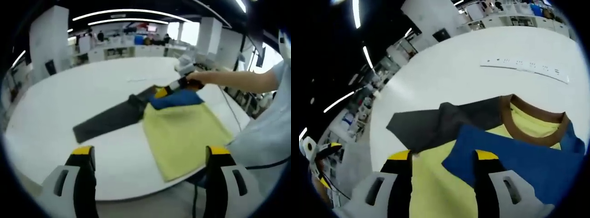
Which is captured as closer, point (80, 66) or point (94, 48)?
point (80, 66)

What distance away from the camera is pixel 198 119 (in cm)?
38.6

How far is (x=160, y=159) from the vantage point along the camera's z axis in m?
0.255

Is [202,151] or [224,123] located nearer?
[202,151]

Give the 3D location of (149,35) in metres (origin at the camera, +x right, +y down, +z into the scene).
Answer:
(-0.029, -3.895, 4.281)

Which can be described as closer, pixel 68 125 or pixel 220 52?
pixel 68 125

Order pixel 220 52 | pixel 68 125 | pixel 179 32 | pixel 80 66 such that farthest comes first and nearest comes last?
pixel 179 32 → pixel 220 52 → pixel 80 66 → pixel 68 125

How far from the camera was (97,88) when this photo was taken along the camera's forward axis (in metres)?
0.507

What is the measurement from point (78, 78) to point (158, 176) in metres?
0.846

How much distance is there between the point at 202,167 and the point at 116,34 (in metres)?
6.522

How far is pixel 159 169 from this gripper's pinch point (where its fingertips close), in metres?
0.171

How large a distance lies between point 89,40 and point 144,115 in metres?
2.430

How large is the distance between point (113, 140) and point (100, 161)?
0.085m

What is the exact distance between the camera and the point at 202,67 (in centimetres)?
307.0

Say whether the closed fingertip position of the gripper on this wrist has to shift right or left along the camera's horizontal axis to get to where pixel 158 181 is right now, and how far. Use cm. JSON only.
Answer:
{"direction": "right", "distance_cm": 2.8}

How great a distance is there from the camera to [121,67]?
2.510ft

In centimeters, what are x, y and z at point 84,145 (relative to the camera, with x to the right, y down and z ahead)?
(-22.2, 13.4, 25.5)

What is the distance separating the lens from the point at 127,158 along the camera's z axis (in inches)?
9.87

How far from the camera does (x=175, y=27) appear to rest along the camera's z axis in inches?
161.76

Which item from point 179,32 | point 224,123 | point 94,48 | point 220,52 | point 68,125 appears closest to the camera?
point 68,125

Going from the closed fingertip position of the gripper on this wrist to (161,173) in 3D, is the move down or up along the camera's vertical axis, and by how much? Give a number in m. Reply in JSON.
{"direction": "down", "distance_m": 0.137}

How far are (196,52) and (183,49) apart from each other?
0.555 metres

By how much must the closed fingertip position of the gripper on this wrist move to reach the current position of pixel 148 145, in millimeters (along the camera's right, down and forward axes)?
(-1, 74, 165)

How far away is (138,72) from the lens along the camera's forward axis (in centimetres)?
69.5

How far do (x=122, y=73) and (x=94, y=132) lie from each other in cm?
50.0

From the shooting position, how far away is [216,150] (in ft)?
0.261

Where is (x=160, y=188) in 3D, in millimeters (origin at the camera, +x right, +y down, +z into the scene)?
(30, 221, 187)
